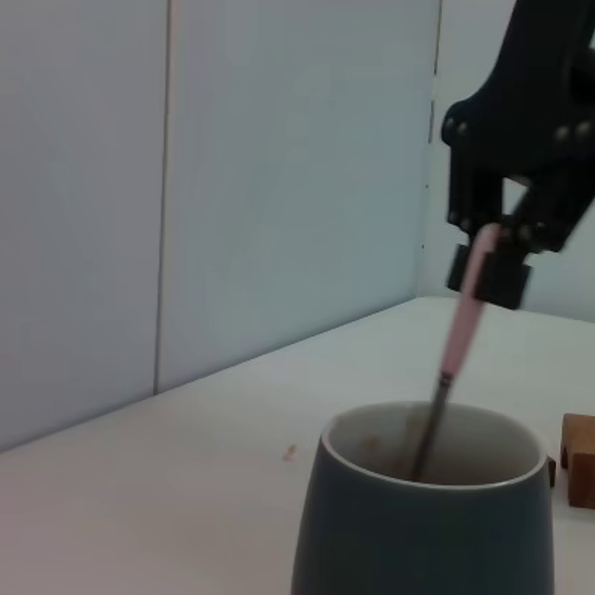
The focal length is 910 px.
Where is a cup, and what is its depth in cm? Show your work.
Pixel: (468, 528)
Opposite edges: (307, 498), (549, 498)
Apparent size = 549 - 307 = 242 px
Real size: about 8.0 cm
Distance from the camera = focal length * real size / apparent size = 910 * 8.0 / 242 = 30.1 cm
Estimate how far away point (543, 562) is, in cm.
30.1
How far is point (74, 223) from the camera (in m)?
0.52
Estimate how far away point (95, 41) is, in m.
0.51
